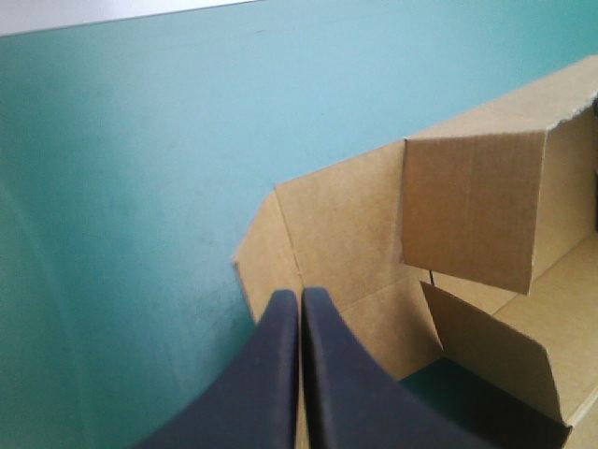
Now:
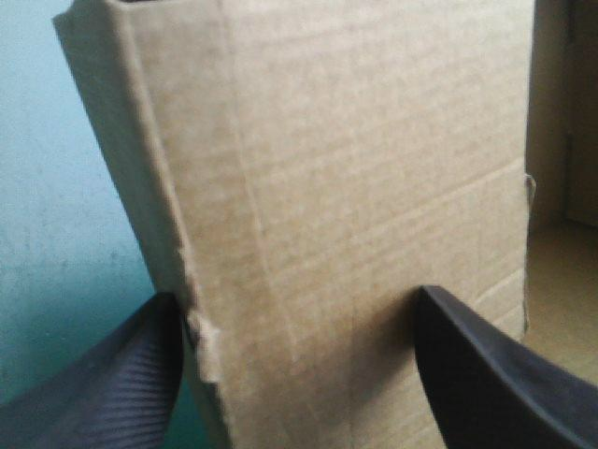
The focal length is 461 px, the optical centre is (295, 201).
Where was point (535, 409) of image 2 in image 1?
on the gripper
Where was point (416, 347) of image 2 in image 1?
on the gripper
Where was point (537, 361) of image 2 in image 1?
on the gripper
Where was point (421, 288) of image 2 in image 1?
on the gripper
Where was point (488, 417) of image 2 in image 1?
on the gripper
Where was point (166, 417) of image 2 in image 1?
on the gripper
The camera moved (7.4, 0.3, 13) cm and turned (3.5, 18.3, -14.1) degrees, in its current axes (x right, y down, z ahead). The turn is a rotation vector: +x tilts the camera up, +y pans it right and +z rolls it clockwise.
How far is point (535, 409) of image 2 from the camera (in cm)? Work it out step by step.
Match in image 1: it moves with the camera, so can't triangulate
Estimated depth ≈ 6.6 cm
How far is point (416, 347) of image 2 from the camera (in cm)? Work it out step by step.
Match in image 1: it moves with the camera, so can't triangulate
Estimated depth ≈ 11.8 cm
